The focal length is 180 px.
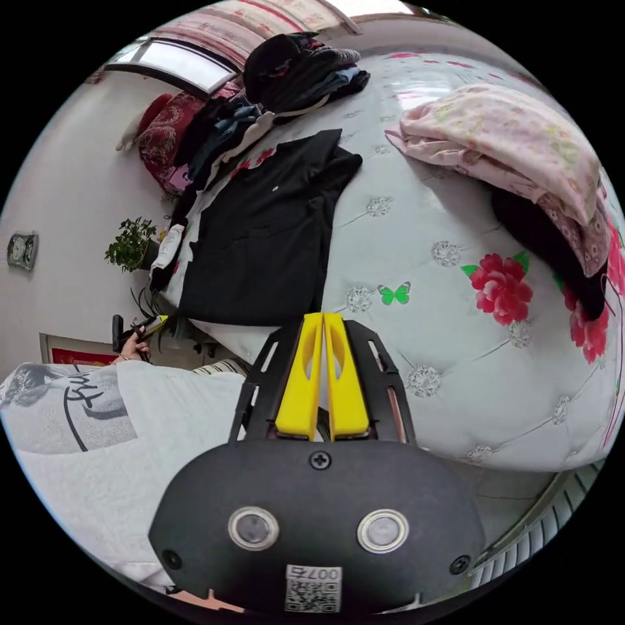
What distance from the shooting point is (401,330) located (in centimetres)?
19.4

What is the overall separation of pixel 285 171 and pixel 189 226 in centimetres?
76.9

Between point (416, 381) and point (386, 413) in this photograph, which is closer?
point (386, 413)

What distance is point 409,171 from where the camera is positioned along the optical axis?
201 millimetres

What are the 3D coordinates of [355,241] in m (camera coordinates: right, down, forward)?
(0.059, -0.112, 0.240)

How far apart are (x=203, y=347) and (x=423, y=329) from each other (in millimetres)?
2212

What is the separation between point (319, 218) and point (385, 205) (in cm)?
10.6

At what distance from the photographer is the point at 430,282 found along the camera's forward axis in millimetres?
183

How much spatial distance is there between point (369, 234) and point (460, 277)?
0.430ft

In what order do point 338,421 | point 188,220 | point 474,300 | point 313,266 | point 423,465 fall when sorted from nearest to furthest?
1. point 423,465
2. point 338,421
3. point 474,300
4. point 313,266
5. point 188,220

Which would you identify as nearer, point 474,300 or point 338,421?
point 338,421

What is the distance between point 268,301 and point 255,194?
328 millimetres

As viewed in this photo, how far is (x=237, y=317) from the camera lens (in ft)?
1.183

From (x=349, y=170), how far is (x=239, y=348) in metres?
0.401

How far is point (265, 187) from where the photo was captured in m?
0.386

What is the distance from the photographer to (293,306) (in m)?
0.281

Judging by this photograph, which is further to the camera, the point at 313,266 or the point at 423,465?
the point at 313,266

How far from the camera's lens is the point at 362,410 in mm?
64

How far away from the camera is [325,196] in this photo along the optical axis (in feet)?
0.900

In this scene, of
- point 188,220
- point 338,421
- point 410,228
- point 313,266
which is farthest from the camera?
point 188,220

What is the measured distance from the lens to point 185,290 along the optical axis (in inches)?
20.59

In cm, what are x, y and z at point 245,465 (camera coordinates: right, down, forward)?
(-2.0, 4.2, 4.2)

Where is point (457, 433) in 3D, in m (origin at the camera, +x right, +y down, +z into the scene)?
(0.155, 0.120, 0.139)
